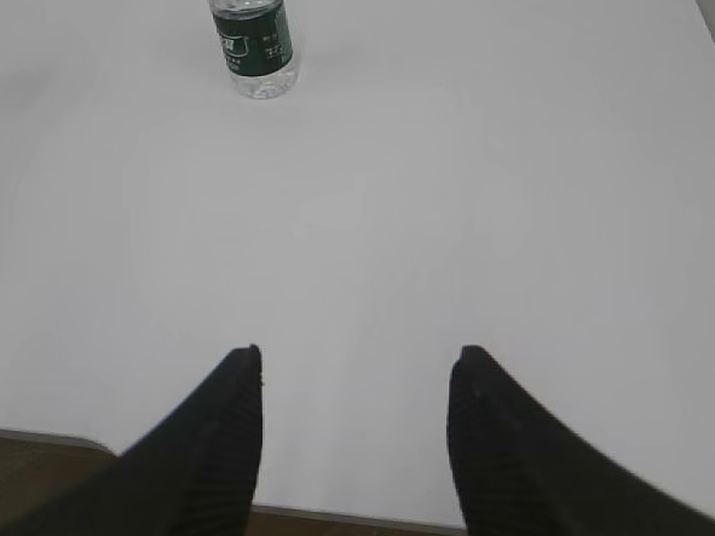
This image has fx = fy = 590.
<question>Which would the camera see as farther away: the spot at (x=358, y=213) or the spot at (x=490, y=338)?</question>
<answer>Measured from the camera, the farther of the spot at (x=358, y=213) and the spot at (x=490, y=338) is the spot at (x=358, y=213).</answer>
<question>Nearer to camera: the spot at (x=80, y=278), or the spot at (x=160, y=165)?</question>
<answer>Of the spot at (x=80, y=278) and the spot at (x=160, y=165), the camera is closer to the spot at (x=80, y=278).</answer>
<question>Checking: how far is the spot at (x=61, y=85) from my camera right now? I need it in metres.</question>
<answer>The depth of the spot at (x=61, y=85) is 0.534 metres.</answer>
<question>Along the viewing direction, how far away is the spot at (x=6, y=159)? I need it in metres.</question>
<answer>The photo places the spot at (x=6, y=159) at a depth of 0.482 metres.</answer>
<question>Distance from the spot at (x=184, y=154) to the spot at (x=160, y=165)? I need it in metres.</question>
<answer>Straight-line distance, the spot at (x=160, y=165) to the spot at (x=184, y=154): 0.021 metres.</answer>
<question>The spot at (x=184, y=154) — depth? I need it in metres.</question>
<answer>The spot at (x=184, y=154) lies at roughly 0.478 metres from the camera.</answer>
